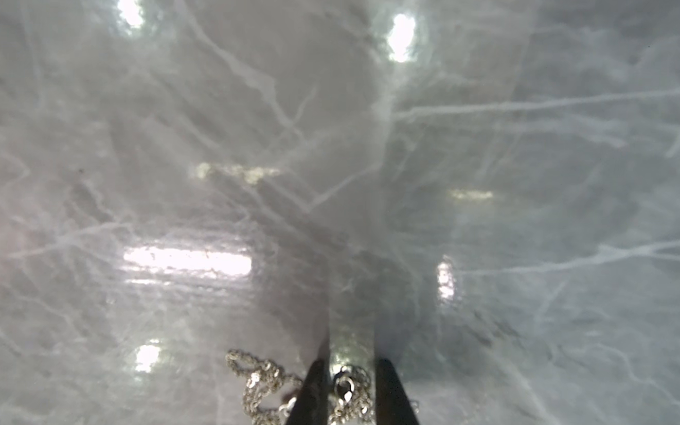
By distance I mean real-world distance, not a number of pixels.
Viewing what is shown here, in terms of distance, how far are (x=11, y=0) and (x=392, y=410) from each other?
4.38 inches

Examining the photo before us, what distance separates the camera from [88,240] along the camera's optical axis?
0.089m

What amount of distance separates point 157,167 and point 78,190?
2.0 centimetres

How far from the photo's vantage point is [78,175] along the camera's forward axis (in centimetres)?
8.2

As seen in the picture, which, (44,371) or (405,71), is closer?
(405,71)

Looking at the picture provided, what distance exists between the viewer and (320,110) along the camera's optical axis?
0.076 meters

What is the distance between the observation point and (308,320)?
0.097m

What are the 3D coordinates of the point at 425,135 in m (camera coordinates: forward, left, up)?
(0.077, -0.020, 0.017)

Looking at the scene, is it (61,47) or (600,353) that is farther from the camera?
(600,353)

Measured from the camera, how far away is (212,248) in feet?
0.292

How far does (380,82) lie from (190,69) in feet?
0.134

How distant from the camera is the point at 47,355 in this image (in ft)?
0.336

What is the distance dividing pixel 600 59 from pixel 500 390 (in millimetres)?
87

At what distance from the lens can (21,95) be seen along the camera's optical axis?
0.076 m

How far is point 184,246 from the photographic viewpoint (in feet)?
0.292

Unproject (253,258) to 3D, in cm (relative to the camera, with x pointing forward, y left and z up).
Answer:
(9.0, 2.2, -1.0)

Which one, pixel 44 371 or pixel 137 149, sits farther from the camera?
pixel 44 371
